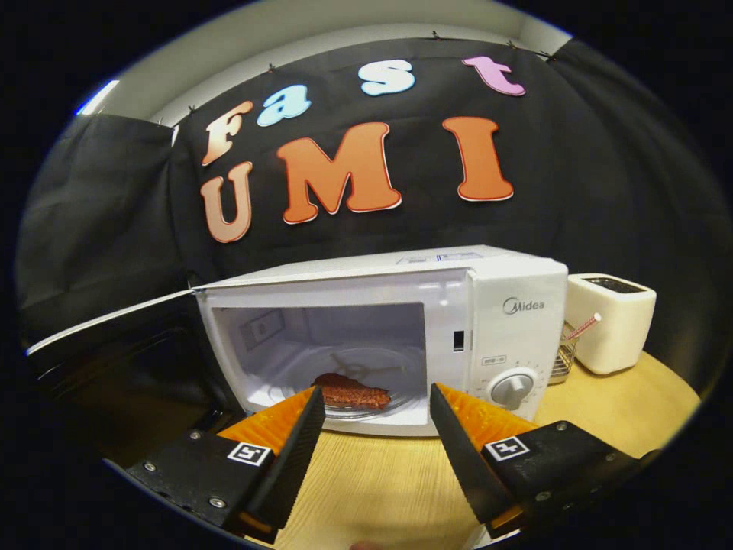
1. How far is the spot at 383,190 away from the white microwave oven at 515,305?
527 millimeters.
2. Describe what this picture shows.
A two-jawed gripper faces an open white microwave with a reddish-brown piece of food inside, on a wooden table in front of a black curtain with colourful letters on it.
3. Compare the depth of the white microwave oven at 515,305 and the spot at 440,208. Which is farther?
The spot at 440,208.
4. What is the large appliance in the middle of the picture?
A microwave oven
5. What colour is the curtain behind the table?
Black
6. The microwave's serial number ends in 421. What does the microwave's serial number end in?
421
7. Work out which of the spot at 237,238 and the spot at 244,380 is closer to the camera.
The spot at 244,380.
